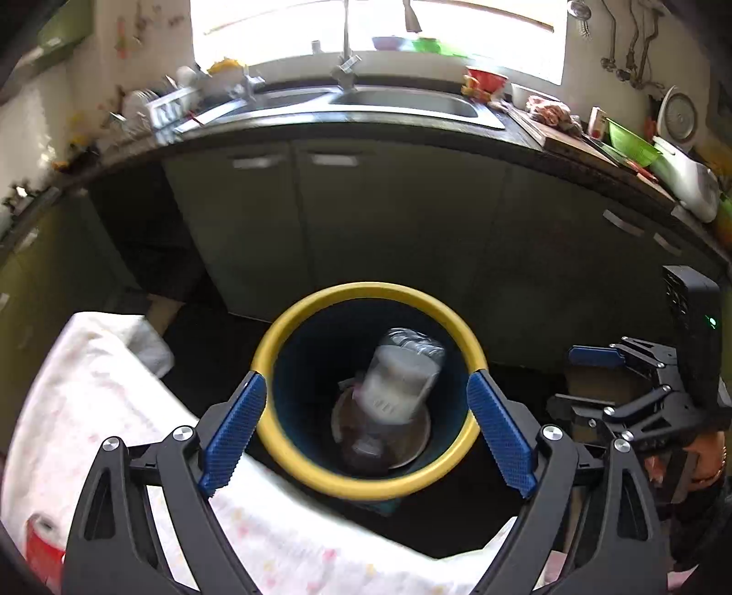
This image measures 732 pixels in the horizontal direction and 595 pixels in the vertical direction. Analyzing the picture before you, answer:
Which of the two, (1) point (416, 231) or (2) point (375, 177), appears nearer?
(2) point (375, 177)

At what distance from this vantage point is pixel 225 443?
2.95 inches

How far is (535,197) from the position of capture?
42.2 centimetres

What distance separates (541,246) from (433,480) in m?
0.507

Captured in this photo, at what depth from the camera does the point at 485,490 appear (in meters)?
0.671

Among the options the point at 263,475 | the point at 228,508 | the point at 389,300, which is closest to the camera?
the point at 228,508

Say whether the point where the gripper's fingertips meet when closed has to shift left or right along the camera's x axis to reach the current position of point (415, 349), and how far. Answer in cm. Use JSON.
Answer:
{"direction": "right", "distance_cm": 5.4}

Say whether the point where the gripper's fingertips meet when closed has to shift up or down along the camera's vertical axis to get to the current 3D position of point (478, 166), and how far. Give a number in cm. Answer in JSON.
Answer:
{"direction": "up", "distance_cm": 26.7}

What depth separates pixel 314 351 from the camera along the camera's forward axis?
13.13 inches

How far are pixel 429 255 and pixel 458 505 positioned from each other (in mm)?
729

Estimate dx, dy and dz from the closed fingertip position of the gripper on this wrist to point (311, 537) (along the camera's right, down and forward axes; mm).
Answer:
(-34, 122, 7)

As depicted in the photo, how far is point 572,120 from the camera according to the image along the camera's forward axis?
0.387 meters

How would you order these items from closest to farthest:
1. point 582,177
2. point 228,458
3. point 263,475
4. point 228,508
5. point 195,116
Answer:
point 228,458
point 228,508
point 263,475
point 582,177
point 195,116

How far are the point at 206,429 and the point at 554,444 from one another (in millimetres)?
108

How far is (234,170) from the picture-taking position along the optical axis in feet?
1.706

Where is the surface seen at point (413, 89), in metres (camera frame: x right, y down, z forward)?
(0.154, -0.645, 0.669)

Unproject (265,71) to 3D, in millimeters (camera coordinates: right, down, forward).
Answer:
(-368, -873, 749)

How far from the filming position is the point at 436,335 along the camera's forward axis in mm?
307

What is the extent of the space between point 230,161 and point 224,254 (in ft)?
1.030

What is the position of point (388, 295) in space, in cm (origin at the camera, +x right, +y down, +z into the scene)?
(2.9, -0.8, 32.4)

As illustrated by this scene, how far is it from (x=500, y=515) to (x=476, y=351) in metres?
0.765

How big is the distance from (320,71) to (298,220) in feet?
2.163

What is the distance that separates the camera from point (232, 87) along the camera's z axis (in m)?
0.746

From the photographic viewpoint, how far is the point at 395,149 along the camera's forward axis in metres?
0.430

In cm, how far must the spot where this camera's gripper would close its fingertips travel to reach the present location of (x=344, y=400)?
24.6

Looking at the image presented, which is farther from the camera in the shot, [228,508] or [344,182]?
[344,182]

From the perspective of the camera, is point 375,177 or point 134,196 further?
point 134,196
